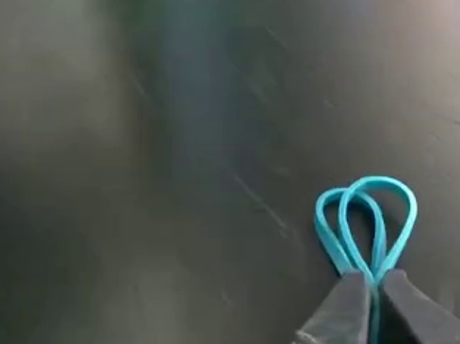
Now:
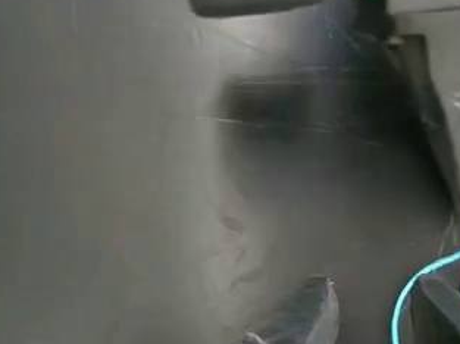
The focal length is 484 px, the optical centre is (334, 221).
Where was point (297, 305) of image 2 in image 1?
on the gripper
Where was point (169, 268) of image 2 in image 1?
out of view
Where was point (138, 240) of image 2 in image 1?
out of view
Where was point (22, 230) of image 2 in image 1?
out of view
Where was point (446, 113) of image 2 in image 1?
moved
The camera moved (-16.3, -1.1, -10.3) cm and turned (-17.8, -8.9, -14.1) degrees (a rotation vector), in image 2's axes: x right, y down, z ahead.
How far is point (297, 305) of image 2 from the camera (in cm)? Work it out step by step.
In image 1: it moves with the camera, so can't triangulate
Depth by eye ≈ 8.8 cm
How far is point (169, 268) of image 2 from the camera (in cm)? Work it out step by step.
In image 1: out of view, so can't triangulate
Depth by eye ≈ 15.9 cm
